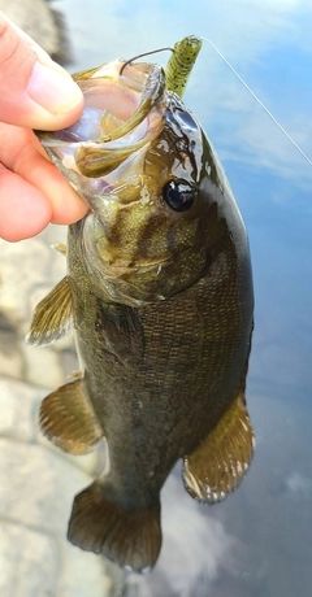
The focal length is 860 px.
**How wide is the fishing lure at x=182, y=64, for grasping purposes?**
A gripper closing on the fishing lure at x=182, y=64 needs an opening of about 0.008 m.

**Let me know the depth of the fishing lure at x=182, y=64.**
The depth of the fishing lure at x=182, y=64 is 0.295 m.

